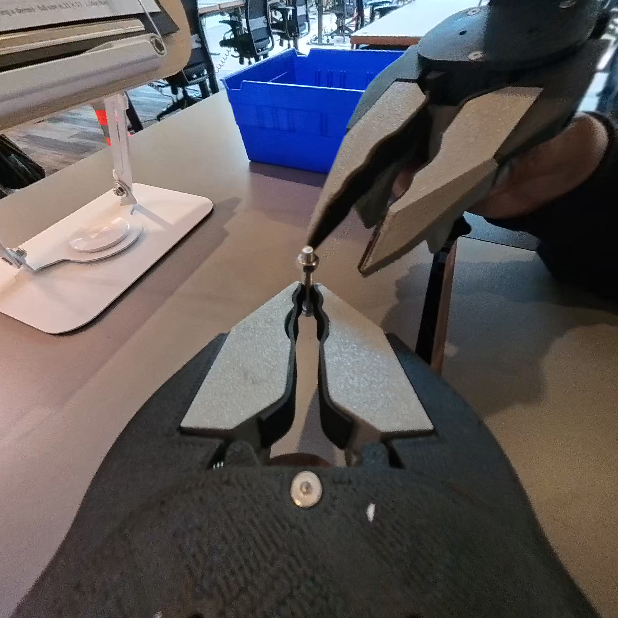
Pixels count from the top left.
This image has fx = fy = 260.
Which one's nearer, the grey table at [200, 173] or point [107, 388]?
I'd say point [107, 388].

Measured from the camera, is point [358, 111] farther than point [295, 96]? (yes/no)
no

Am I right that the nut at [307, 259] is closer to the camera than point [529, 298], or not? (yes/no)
yes

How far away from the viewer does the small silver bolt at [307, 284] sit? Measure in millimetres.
The small silver bolt at [307, 284] sits about 132 mm away.

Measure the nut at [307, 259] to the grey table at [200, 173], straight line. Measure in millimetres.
It comes to 368 mm.

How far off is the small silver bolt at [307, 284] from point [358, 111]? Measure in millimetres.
Around 97 mm, point to point.

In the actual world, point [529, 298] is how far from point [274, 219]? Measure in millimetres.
roughly 275 mm

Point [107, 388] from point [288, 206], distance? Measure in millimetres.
About 268 mm, straight-line.

